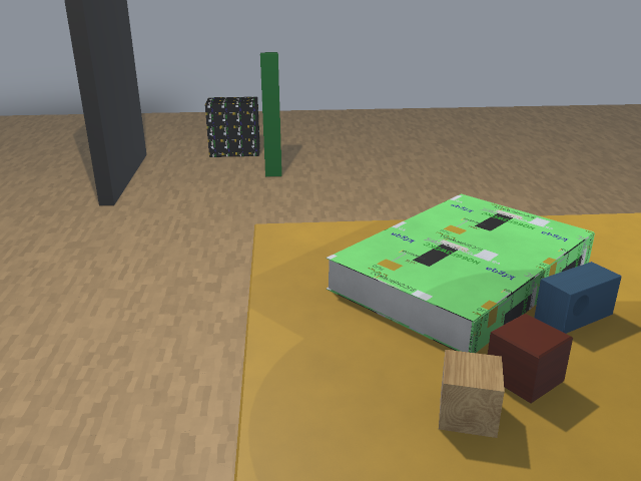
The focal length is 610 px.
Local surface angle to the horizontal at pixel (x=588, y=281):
0 degrees
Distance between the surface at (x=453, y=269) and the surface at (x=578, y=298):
11 cm
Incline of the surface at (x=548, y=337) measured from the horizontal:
0 degrees
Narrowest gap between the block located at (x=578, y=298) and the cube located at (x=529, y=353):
6 cm
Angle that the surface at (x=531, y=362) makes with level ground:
90 degrees
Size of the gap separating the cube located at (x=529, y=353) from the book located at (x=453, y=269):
2 cm
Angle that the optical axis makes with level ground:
25 degrees
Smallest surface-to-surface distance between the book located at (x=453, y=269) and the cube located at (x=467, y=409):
5 cm
